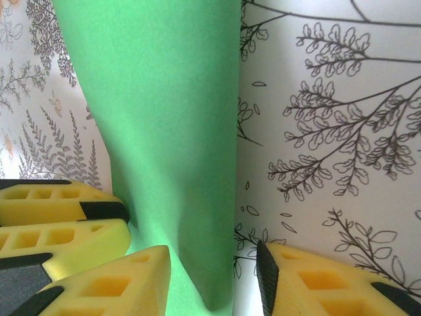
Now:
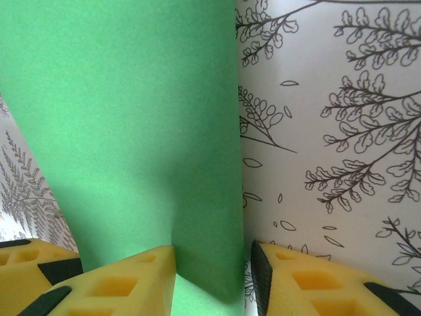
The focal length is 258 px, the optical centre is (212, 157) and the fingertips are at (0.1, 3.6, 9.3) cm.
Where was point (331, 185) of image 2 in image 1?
[289, 177]
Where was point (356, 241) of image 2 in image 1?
[307, 228]
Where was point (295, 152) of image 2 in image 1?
[261, 145]
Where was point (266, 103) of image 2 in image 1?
[239, 100]
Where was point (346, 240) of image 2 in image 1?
[299, 227]
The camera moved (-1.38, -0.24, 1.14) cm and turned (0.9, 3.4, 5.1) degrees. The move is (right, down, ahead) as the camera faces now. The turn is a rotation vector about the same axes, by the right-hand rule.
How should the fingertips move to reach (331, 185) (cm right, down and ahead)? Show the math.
Match in image 1: (289, 177)
Lens distortion: small
Corrected for the turn = (289, 177) rotated by (-0.9, -3.4, -5.1) degrees = (274, 175)
Shift in x = 274 − 331 = -57 px
Pixels from centre = 274 − 212 = 62 px
Depth = (focal length × move right − pixels from centre × move ahead) / shift = (258 × (-1.38) − 62 × 1.14) / (-57) = (-356.04 − 70.68) / (-57) = -426.72 / (-57) = 7.5 cm
Right of the camera = (x − centre x) × depth / focal length = (331 − 212) × 7.5 / 258 = 3.5 cm
Down from the camera = (y − centre y) × depth / focal length = (185 − 157) × 7.5 / 258 = 0.8 cm
From the fingertips = (right, down, depth) − fingertips = (3.5, 0.8, 7.5) − (0.1, 3.6, 9.3) = (3.4, -2.8, -1.8) cm
Between the fingers? no
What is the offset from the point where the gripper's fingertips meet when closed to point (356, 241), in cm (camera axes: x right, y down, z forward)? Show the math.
Match in image 1: (307, 228)
Lens distortion: small
Corrected for the turn = (307, 228) rotated by (-0.9, -3.4, -5.1) degrees = (296, 223)
Shift in x = 296 − 356 = -60 px
Pixels from centre = 296 − 212 = 84 px
Depth = (focal length × move right − pixels from centre × move ahead) / shift = (258 × (-1.38) − 84 × 1.14) / (-60) = (-356.04 − 95.76) / (-60) = -451.8 / (-60) = 7.5 cm
Right of the camera = (x − centre x) × depth / focal length = (356 − 212) × 7.5 / 258 = 4.2 cm
Down from the camera = (y − centre y) × depth / focal length = (241 − 157) × 7.5 / 258 = 2.4 cm
From the fingertips = (right, down, depth) − fingertips = (4.2, 2.4, 7.5) − (0.1, 3.6, 9.3) = (4.1, -1.2, -1.8) cm
Between the fingers? maybe
